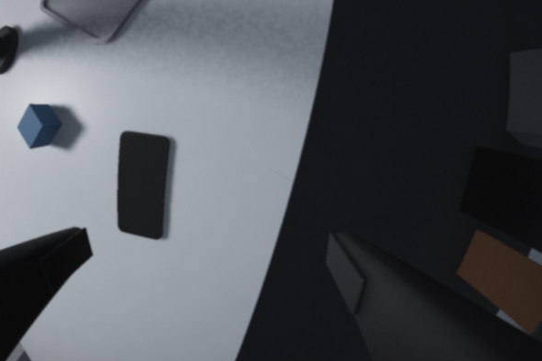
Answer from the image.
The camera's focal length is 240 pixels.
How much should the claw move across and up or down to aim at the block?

Shift it 25.6 centimeters to the left and 6.4 centimeters up.

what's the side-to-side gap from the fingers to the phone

Just about 11.6 centimeters to the left.

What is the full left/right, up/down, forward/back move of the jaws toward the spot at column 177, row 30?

7.0 centimeters to the left, 17.3 centimeters up and 20.0 centimeters forward.

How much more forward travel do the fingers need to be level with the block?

Around 14.8 centimeters to go.

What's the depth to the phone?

The depth is 28.6 centimeters.

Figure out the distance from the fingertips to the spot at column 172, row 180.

Approximately 21.7 centimeters.

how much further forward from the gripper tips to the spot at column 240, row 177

Roughly 20.6 centimeters ahead of the tips.

